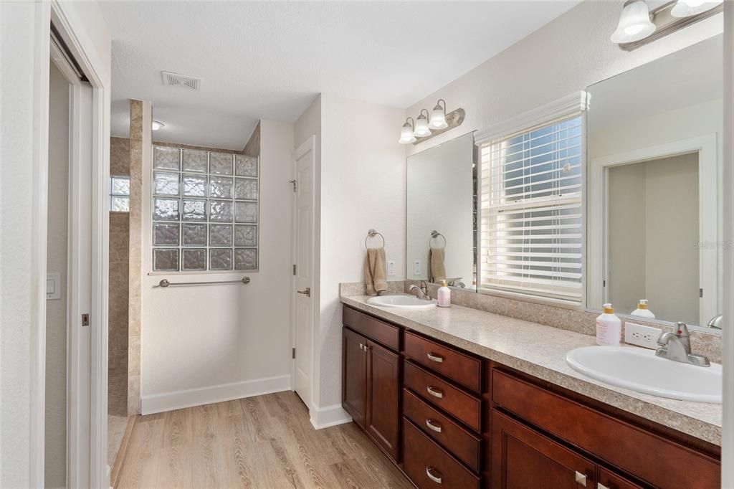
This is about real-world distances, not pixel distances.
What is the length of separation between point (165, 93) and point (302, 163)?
1.04m

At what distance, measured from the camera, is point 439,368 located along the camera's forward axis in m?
1.64

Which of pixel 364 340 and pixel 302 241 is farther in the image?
pixel 302 241

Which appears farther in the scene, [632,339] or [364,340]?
[364,340]

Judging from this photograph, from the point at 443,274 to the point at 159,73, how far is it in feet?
7.21

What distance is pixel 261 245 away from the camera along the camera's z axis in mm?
3158

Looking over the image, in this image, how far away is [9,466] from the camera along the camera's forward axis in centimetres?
77

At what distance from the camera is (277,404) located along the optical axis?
294 cm

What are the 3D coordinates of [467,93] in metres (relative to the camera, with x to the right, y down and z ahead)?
(0.62, -0.93, 2.30)

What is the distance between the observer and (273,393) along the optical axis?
3.15m

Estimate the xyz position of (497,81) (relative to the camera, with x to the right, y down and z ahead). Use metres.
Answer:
(0.72, -0.91, 2.08)

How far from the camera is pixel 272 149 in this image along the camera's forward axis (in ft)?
10.5

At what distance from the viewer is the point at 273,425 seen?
8.50 ft

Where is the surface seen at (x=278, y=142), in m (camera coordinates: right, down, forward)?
(-0.76, -0.88, 3.22)

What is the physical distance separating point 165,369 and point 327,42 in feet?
8.38

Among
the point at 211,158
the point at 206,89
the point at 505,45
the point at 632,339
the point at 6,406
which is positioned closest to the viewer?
the point at 6,406

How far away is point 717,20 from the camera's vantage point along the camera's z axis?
123cm

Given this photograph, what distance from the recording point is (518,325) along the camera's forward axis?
1.75 m

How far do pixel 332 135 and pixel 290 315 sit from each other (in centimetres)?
157

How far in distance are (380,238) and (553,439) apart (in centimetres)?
182

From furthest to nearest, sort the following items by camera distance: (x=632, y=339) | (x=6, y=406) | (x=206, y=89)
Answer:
1. (x=206, y=89)
2. (x=632, y=339)
3. (x=6, y=406)

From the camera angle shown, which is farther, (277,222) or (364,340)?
(277,222)

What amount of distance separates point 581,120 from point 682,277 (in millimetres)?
755
